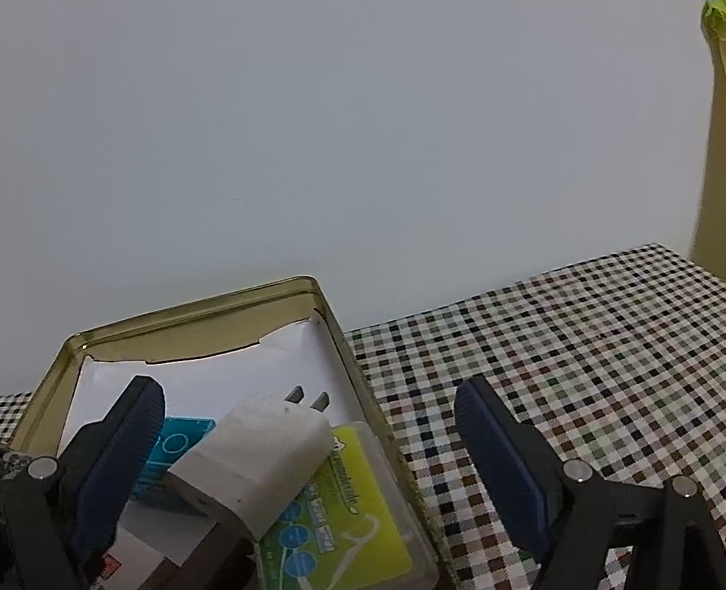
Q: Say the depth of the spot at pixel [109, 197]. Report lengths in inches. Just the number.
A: 9.9
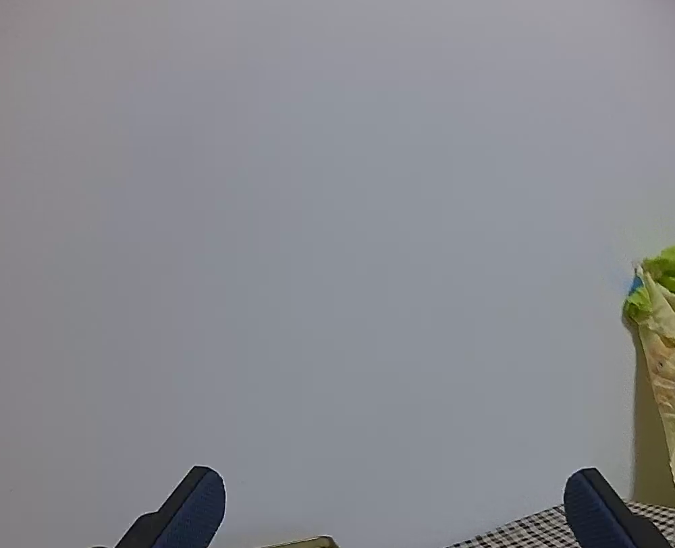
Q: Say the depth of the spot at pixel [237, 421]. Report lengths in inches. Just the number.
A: 15.2
